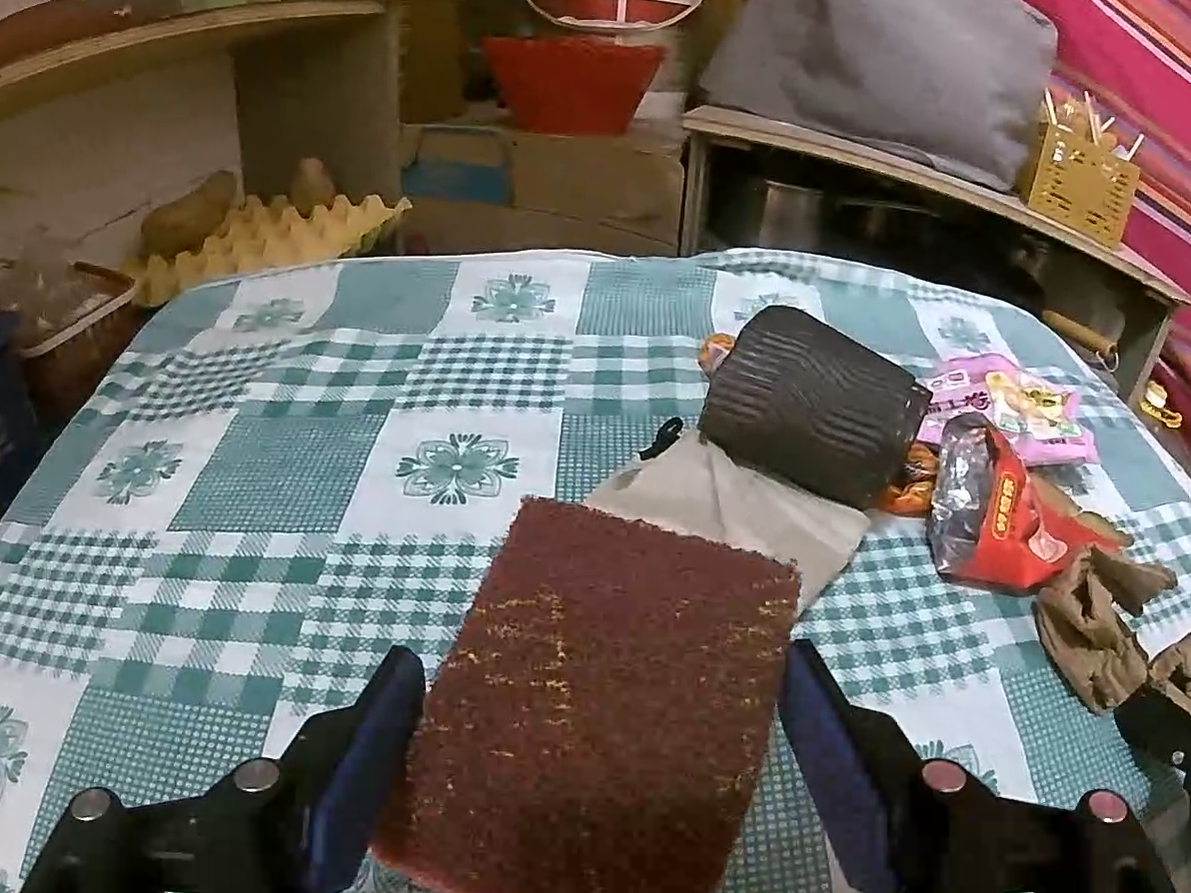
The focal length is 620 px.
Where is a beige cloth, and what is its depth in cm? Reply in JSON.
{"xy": [688, 491], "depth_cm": 20.1}
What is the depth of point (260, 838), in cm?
5.8
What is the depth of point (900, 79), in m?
0.610
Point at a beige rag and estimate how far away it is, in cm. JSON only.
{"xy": [1088, 640], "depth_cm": 17.4}
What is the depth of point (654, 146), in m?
0.618
